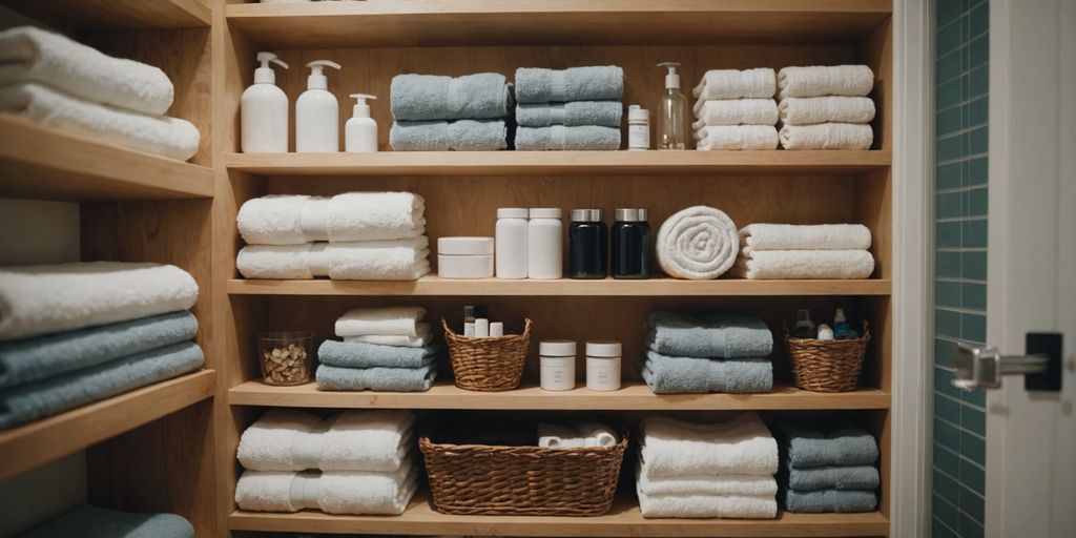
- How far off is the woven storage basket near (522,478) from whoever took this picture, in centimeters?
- About 145.0 centimeters
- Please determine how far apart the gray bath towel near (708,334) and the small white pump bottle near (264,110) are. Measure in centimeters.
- About 98.0 centimeters
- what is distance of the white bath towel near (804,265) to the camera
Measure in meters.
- About 1.439 meters
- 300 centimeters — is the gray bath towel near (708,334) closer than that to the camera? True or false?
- True
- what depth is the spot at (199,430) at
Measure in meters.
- About 1.467 meters
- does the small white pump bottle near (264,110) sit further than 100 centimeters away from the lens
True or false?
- True
